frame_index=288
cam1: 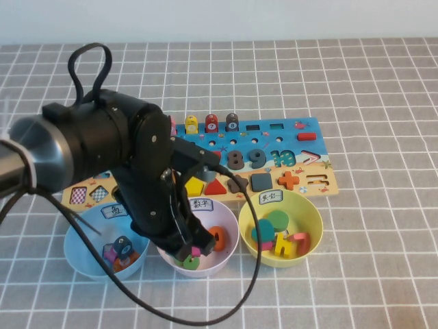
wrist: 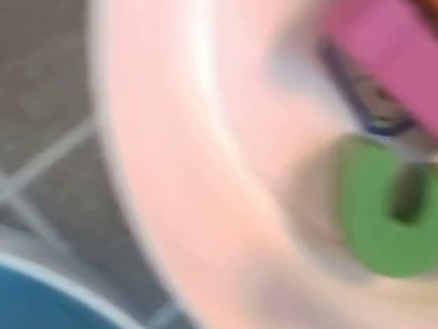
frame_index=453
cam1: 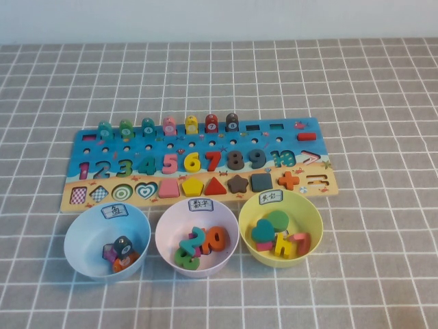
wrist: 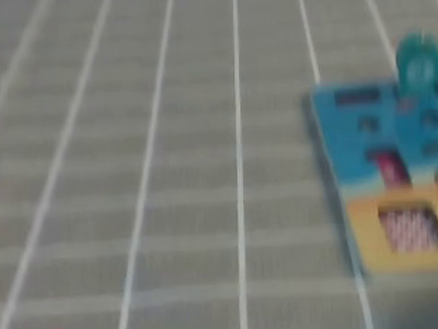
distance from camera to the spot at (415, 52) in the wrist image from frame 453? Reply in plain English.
The spot at (415, 52) in the wrist image from frame 453 sits about 47.5 centimetres away.
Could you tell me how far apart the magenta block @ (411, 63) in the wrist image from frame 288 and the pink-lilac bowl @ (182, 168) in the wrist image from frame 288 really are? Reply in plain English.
~4.4 centimetres
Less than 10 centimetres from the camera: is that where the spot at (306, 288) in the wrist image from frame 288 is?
No
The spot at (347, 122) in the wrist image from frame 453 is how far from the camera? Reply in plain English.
The depth is 47.0 centimetres.
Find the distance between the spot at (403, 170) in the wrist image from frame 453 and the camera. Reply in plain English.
The spot at (403, 170) in the wrist image from frame 453 sits about 41.9 centimetres away.
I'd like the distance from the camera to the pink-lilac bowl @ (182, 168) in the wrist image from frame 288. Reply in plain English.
I'd say 15.0 centimetres.
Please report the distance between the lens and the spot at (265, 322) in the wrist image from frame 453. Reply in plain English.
Depth: 33.7 centimetres.
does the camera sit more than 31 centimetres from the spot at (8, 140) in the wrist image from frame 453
Yes
